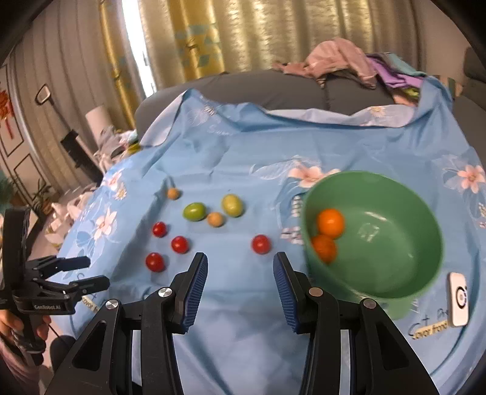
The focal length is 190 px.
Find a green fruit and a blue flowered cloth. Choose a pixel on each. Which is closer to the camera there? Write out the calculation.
Green fruit: at (194, 211), depth ≈ 32.0 cm
Blue flowered cloth: at (215, 150), depth ≈ 46.2 cm
Comparison: 32.0 < 46.2
Closer to the camera: green fruit
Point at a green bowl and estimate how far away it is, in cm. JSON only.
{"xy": [388, 258], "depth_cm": 20.4}
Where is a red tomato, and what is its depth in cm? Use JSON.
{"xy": [154, 261], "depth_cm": 25.6}
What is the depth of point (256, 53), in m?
0.754
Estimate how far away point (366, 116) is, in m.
0.439
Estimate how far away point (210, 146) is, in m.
0.476
